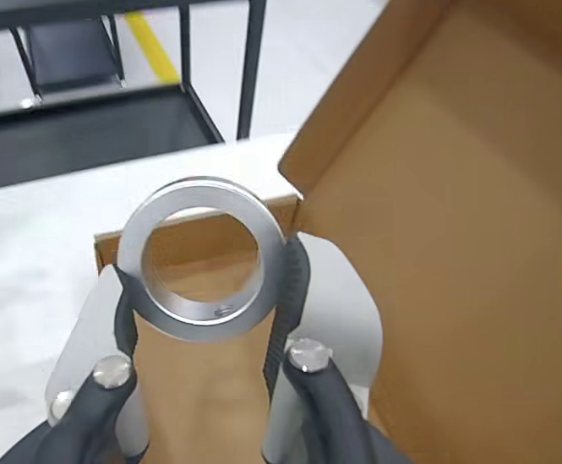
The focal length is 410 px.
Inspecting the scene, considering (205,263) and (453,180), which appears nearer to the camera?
(453,180)

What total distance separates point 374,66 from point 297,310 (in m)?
0.277

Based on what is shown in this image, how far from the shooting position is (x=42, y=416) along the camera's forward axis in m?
0.300

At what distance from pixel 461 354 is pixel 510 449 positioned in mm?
59

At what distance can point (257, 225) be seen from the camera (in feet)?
0.380

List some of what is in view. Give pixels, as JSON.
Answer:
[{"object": "silver metal ring", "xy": [189, 319]}]

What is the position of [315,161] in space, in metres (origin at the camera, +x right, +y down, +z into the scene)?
(0.031, -0.062, 0.381)

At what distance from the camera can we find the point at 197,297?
0.388 metres

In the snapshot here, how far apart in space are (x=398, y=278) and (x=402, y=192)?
0.066 meters

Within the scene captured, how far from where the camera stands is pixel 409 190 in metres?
0.319

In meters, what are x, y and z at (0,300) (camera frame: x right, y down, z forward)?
(-0.267, 0.067, 0.353)

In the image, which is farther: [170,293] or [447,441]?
[447,441]

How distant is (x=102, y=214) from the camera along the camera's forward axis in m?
0.437

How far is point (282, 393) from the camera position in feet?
0.278

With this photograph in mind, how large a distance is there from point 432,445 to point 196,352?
0.196 m

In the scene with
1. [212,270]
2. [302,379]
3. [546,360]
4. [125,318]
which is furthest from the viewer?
[212,270]

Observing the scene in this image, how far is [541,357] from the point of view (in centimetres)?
24.3

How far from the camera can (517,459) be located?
0.246m
